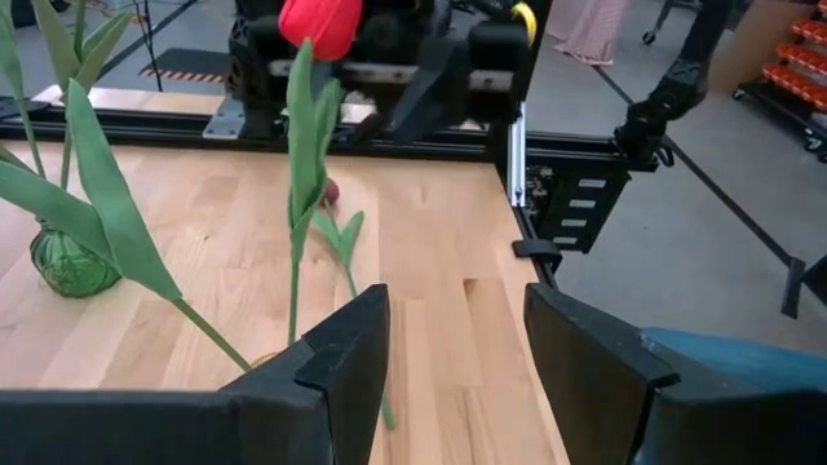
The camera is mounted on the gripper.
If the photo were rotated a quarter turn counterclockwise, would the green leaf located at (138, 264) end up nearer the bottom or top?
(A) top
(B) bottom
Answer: B
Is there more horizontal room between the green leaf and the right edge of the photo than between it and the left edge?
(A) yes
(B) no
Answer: A
